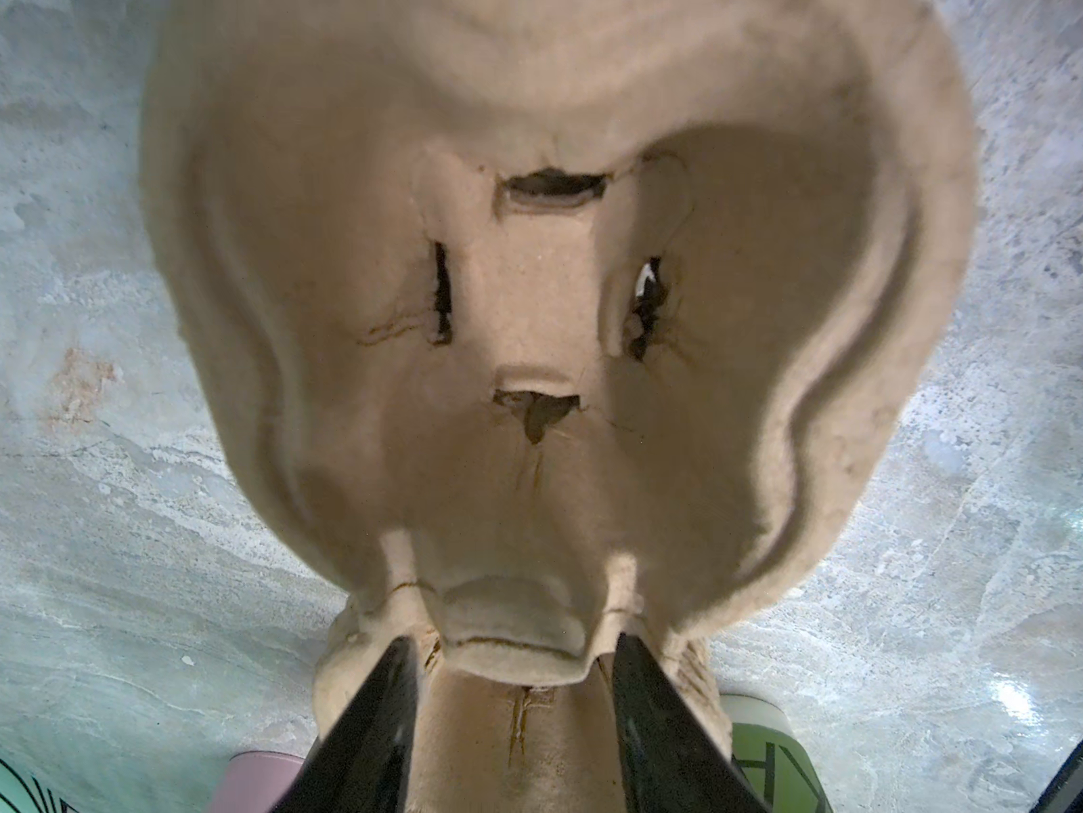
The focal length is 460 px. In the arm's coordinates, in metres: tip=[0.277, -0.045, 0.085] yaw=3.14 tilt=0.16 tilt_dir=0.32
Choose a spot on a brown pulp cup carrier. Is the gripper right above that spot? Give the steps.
Brown pulp cup carrier: at (522, 282)
Spot straight below the gripper: (510, 658)
Error right in the image ≈ -0.004 m
Error up in the image ≈ 0.061 m
Image right, in the arm's axes = (cos(yaw), sin(yaw)) = (cos(3.14), sin(3.14)) = (-1.000, 0.002)
Image up, in the arm's axes = (-sin(yaw), cos(yaw)) = (-0.002, -1.000)
Move = error right * image right + error up * image up = -0.004 * (-1.000, 0.002) + 0.061 * (-0.002, -1.000) = (0.004, -0.061) m
Goal = tip + move = (0.277, -0.045) + (0.004, -0.061) = (0.281, -0.106) m
Distance to move = sqrt(0.004^2 + (-0.061)^2) = 0.061 m
Lined up (within 0.02 m)? 0.061 >= 0.02, so no
